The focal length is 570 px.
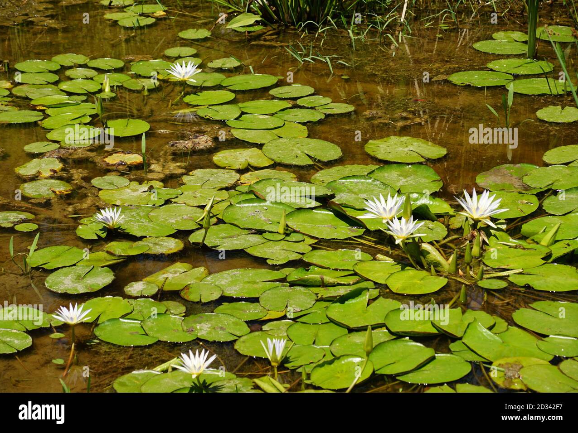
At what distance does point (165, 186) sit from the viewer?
2.96 meters

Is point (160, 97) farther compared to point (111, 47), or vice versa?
point (111, 47)

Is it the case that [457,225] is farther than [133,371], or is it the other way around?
[457,225]

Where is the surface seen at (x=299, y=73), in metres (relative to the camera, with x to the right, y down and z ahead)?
(0.08, -1.05, 4.21)

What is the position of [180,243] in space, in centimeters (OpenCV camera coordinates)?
(-48, 12, 252)

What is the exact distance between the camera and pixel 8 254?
2437 millimetres

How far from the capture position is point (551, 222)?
2495 mm

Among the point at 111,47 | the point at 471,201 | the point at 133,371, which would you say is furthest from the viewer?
the point at 111,47

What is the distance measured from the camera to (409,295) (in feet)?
7.22

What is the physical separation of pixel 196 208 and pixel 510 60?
269 cm

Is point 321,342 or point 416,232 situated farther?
point 416,232

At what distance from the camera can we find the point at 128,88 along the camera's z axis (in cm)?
394

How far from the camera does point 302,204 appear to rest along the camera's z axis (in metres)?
2.70

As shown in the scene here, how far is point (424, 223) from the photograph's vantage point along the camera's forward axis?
8.38ft

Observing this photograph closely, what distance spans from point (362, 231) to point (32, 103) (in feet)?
8.10

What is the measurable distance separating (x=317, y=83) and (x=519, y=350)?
2.65 metres

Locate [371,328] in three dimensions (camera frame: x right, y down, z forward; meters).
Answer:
(0.29, 0.39, 2.01)

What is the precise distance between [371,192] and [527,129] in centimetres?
125

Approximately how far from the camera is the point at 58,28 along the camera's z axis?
5.07 m

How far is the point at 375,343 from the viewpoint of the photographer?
1931 mm

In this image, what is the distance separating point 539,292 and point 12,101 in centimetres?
343

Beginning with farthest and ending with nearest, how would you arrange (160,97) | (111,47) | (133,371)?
1. (111,47)
2. (160,97)
3. (133,371)
